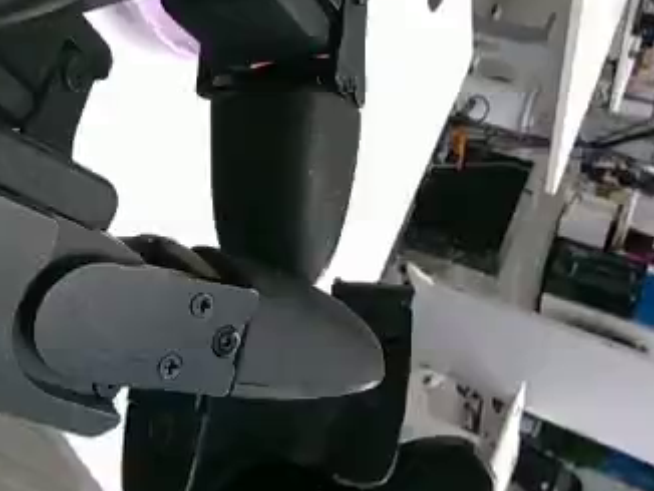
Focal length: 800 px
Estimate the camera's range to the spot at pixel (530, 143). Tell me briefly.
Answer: Roughly 2.70 meters.
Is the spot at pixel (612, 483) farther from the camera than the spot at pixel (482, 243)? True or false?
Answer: True.
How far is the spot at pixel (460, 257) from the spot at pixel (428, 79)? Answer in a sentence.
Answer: That's roughly 2.13 meters.
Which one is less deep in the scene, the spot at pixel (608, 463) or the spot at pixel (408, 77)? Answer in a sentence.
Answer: That's the spot at pixel (408, 77).
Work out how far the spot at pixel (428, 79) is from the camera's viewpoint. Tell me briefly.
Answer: Around 0.78 meters.
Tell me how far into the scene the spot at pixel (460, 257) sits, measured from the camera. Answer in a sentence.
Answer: The spot at pixel (460, 257) sits about 2.87 meters away.
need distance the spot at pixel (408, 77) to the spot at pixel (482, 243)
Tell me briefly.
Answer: Close to 2.14 meters.
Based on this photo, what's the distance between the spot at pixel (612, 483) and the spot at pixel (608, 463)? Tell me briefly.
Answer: ~0.11 meters
